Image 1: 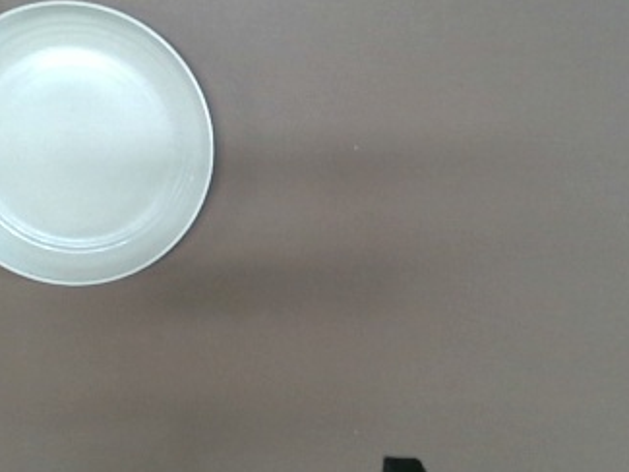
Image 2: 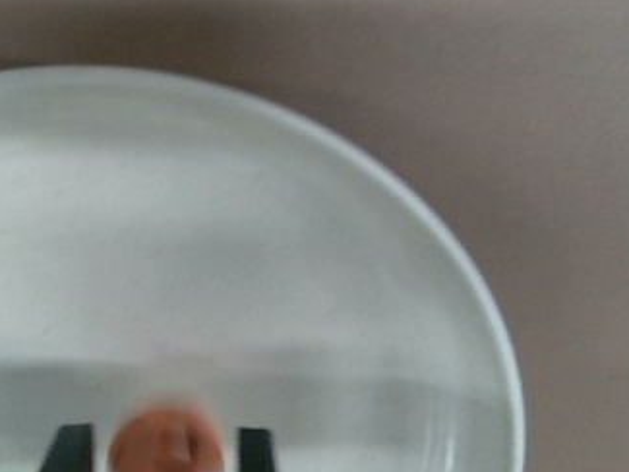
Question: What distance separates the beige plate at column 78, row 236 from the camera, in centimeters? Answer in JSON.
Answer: {"answer_cm": 16.9}

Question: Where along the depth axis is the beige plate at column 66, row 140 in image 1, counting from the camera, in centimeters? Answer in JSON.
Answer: {"answer_cm": 51.4}

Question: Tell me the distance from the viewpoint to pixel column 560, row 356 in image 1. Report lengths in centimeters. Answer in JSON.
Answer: {"answer_cm": 61.1}

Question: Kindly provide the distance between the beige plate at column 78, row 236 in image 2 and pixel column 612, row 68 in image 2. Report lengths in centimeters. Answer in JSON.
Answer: {"answer_cm": 13.1}

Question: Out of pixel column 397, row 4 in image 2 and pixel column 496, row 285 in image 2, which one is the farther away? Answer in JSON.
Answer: {"answer": "pixel column 496, row 285 in image 2"}

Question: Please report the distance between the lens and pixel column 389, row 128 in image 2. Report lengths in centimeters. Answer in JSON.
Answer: {"answer_cm": 17.8}

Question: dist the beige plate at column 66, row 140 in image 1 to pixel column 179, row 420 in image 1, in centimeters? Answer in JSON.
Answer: {"answer_cm": 23.6}

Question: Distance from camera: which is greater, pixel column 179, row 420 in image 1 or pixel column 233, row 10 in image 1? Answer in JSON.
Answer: {"answer": "pixel column 179, row 420 in image 1"}

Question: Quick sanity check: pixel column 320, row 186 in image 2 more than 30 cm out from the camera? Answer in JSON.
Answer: {"answer": false}

